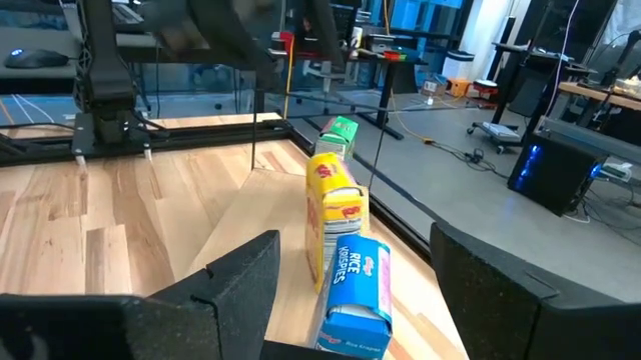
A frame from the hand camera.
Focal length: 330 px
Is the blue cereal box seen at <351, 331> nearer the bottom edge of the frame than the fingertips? yes
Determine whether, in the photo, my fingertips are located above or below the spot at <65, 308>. above
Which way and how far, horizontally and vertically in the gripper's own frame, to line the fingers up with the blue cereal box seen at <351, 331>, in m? right: 0.002 m, down: 0.076 m
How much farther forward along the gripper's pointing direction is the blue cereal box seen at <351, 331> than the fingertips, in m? 0.034 m
